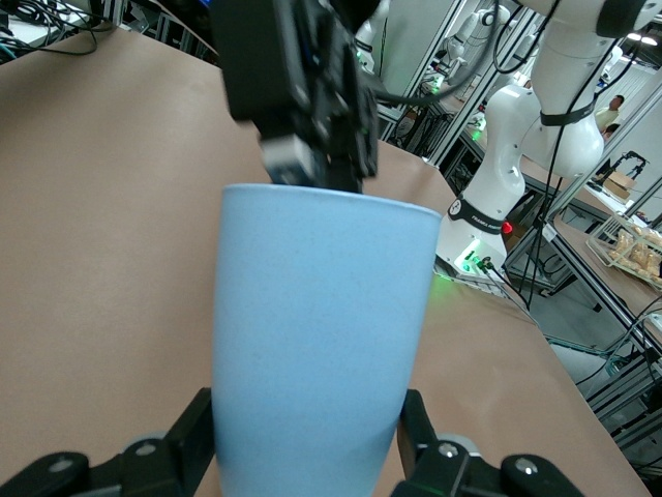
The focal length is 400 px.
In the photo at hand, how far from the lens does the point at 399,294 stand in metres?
0.118

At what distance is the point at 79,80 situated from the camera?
0.860m

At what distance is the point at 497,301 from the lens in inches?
36.73

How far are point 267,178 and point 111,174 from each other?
1.045 feet

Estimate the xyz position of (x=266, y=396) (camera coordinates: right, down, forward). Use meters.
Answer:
(-0.020, 0.042, 0.116)

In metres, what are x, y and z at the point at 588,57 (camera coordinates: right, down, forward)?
(0.418, -0.322, 0.653)

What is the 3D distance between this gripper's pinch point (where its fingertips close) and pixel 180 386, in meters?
0.319

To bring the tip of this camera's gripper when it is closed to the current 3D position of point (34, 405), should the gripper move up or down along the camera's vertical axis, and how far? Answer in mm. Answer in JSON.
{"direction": "down", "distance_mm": 75}

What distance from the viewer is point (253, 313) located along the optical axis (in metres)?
0.114

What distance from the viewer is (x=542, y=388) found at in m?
0.739

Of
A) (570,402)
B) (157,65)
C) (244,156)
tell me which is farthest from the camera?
(157,65)

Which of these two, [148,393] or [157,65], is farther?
[157,65]

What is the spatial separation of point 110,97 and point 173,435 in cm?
94.2

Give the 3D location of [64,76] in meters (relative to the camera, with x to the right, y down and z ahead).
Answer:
(-0.573, -0.376, 0.845)

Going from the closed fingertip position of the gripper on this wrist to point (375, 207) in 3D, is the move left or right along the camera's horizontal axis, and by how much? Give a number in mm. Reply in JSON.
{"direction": "right", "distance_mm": 21}

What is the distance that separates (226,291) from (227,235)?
0.017 metres

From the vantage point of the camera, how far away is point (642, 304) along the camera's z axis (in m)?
1.642

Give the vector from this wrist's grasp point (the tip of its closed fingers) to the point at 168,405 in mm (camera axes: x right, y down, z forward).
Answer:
(-160, 94, 245)

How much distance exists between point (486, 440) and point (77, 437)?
1.663ft

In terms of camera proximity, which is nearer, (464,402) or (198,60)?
(464,402)

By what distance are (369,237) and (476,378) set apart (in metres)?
0.650

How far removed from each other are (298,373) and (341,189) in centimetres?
16.9

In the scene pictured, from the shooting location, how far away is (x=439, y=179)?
1.527 m

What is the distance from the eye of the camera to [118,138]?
29.70 inches

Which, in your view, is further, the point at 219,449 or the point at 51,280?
the point at 51,280

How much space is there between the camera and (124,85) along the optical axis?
937mm

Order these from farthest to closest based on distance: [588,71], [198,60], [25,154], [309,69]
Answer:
[198,60]
[588,71]
[25,154]
[309,69]
